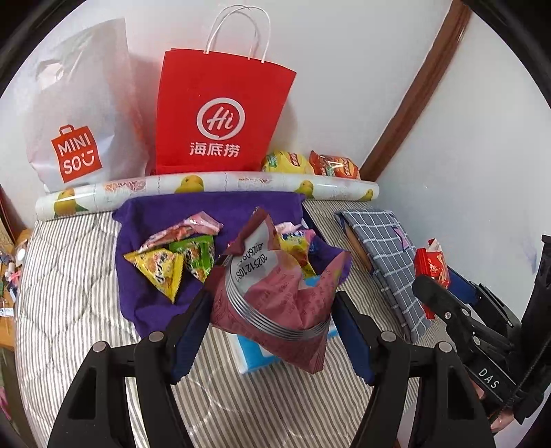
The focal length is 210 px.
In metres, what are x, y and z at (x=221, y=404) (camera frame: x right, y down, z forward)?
(-0.060, 0.198, 0.193)

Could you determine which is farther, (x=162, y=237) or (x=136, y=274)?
(x=162, y=237)

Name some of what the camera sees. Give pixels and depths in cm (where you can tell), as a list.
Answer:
- purple cloth [145, 286]: 23.3 cm
- pink snack packet [275, 293]: 8.8 cm
- fruit-print roll [206, 188]: 35.8 cm
- white Miniso bag [75, 116]
- orange [333, 165]: 58.2 cm
- red paper bag [220, 113]: 30.7 cm

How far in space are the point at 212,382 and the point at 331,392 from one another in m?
0.167

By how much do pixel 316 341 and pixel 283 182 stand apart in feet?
1.224

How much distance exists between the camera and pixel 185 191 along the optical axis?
342mm

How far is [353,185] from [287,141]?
21.7 centimetres

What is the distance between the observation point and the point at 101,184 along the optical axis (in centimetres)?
26.6

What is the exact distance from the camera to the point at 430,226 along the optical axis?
0.547 m

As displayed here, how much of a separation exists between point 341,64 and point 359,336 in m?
0.574

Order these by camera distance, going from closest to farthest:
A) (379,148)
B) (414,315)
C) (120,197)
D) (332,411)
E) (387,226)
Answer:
(332,411), (120,197), (414,315), (387,226), (379,148)

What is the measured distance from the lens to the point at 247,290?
0.285 ft

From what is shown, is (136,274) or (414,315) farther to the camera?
(414,315)

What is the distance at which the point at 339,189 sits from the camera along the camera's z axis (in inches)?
20.13

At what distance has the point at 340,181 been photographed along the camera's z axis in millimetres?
513

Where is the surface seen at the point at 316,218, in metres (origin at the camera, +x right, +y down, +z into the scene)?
(0.103, -0.048, 0.479)

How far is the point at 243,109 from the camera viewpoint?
0.315m

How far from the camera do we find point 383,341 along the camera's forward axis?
0.227 ft
